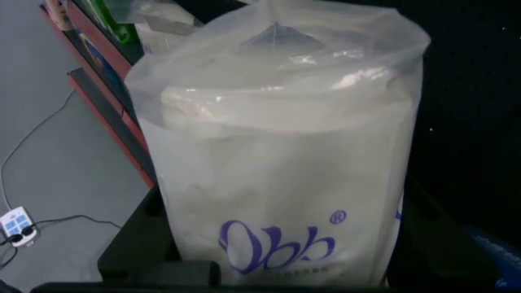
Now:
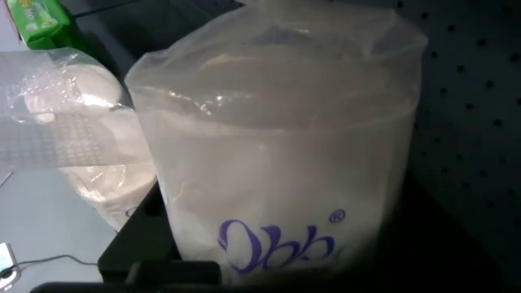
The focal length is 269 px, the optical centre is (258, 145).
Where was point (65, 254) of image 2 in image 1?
[81, 214]
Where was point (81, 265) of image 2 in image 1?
[97, 224]
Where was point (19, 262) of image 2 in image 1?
[38, 221]
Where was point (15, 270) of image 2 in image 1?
[34, 229]
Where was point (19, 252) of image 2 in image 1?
[34, 214]
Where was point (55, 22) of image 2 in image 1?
out of view
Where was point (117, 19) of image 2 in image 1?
out of view
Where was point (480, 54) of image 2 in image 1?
out of view
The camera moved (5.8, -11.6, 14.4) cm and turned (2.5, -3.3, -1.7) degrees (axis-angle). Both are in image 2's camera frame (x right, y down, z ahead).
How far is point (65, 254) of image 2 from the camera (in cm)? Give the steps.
Same point in image 1: (81, 214)
Lens distortion: small
With the camera's turn undone = (81, 214) rotated by (-2.5, 3.3, 1.7) degrees = (98, 219)
Shift in y = 219 - 254 = -35 px
Pixels from centre = 219 - 145 = 74 px
Depth = (focal length * move down - pixels from centre * move ahead) / shift = (269 * (-11.6) - 74 * 14.4) / (-35) = (-3120.4 - 1065.6) / (-35) = -4186 / (-35) = 119.6 cm
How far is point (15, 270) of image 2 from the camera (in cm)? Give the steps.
Same point in image 1: (34, 229)
Lens distortion: small
With the camera's turn undone = (34, 229) rotated by (-2.5, 3.3, 1.7) degrees = (54, 232)
Shift in x = 54 - 15 = 39 px
Pixels from centre = 54 - 258 = -204 px
Depth = (focal length * move right - pixels from centre * move ahead) / shift = (269 * 5.8 - (-204) * 14.4) / 39 = (1560.2 - (-2937.6)) / 39 = 4497.8 / 39 = 115.3 cm
